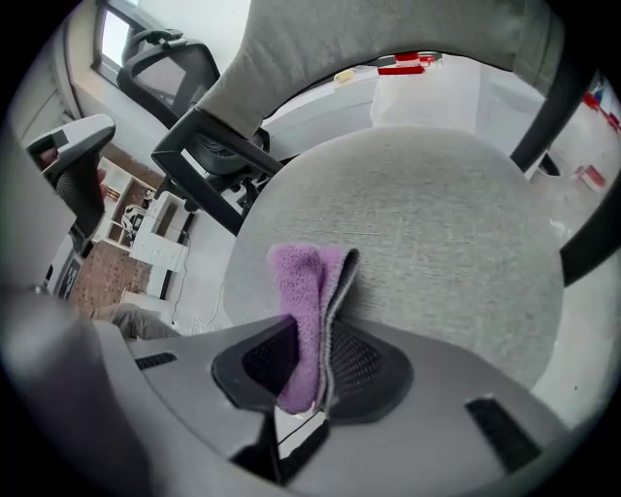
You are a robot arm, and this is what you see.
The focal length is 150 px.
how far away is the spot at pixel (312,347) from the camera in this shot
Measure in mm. 90 mm or so.
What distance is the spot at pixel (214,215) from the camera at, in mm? Somewhere near 226 mm.
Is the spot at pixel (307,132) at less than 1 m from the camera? Yep.
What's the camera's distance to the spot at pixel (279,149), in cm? The camera is 90.7 cm from the spot at pixel (279,149).
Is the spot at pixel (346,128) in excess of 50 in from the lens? Nope.
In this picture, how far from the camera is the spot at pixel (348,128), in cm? Somewhere near 64.9 cm.
